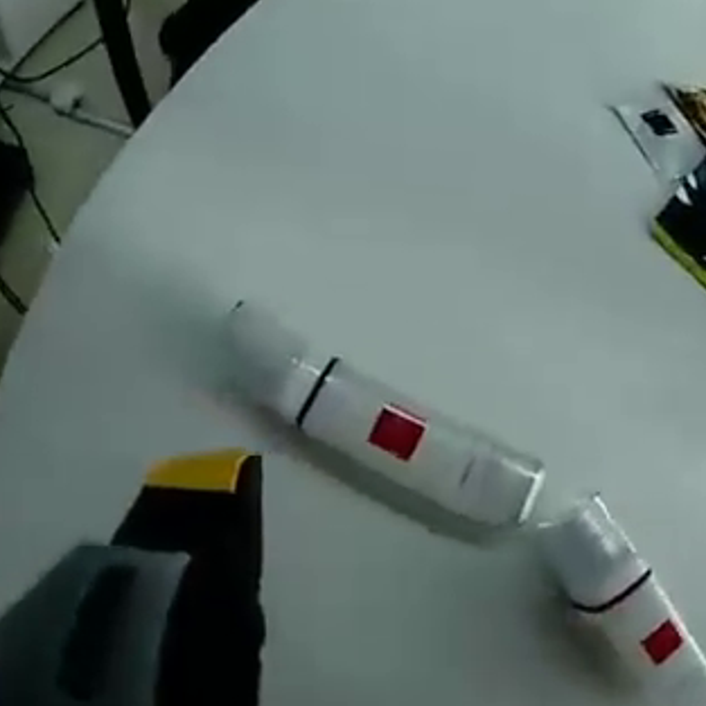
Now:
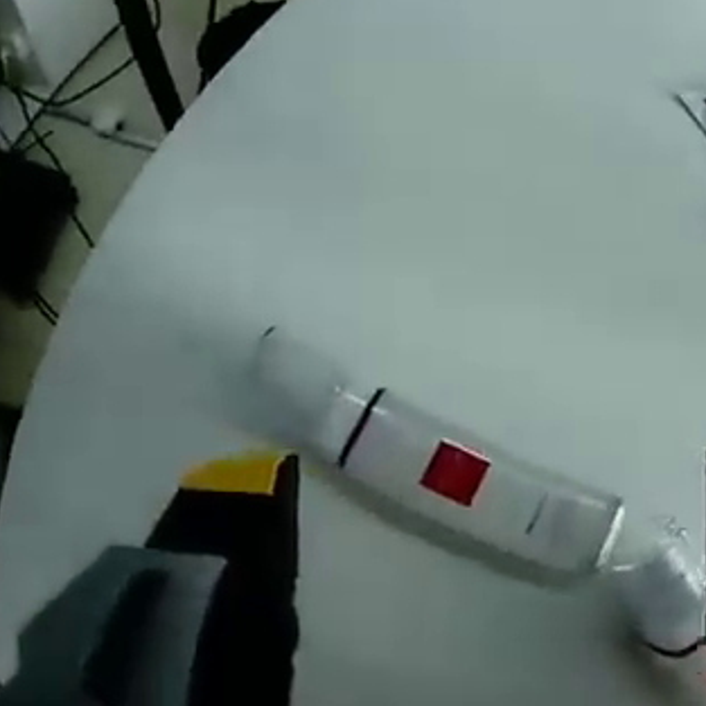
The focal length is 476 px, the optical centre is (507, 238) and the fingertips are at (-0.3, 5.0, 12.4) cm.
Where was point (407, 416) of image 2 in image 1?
[357, 383]
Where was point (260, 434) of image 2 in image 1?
[223, 398]
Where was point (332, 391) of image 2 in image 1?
[290, 362]
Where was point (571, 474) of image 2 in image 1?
[498, 436]
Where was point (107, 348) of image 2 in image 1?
[82, 320]
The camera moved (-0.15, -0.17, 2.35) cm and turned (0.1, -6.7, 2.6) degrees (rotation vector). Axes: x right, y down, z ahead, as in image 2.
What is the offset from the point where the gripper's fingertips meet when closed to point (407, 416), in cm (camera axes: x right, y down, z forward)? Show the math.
Same point in image 1: (357, 383)
Lens distortion: large, but it mostly cancels out here
With the camera's turn undone = (357, 383) rotated by (-0.1, 6.7, -2.6) degrees = (423, 385)
Parallax in y = 385 − 416 = -31 px
Pixels from centre = 385 − 238 = 147 px
Depth = (focal length × move down − pixels from centre × move ahead) ÷ parallax = (476 × (-0.17) − 147 × 2.35) ÷ (-31) = (-80.92 − 345.45) ÷ (-31) = -426.37 ÷ (-31) = 13.8 cm
Right of the camera ≈ -3.1 cm
Down from the camera ≈ 5.5 cm
Offset = (right, down, depth) − fingertips = (-3.1, 5.5, 13.8) − (-0.3, 5.0, 12.4) = (-2.8, 0.5, 1.4) cm
Would closing now pinch that exact spot? maybe
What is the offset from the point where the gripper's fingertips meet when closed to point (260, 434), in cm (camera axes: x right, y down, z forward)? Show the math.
Same point in image 1: (223, 398)
Lens distortion: too large to triangulate
Estimated depth ≈ 13.6 cm
Right of the camera ≈ -8.4 cm
Down from the camera ≈ 6.6 cm
Offset = (right, down, depth) − fingertips = (-8.4, 6.6, 13.6) − (-0.3, 5.0, 12.4) = (-8.1, 1.6, 1.2) cm
Would closing now pinch that exact spot? no
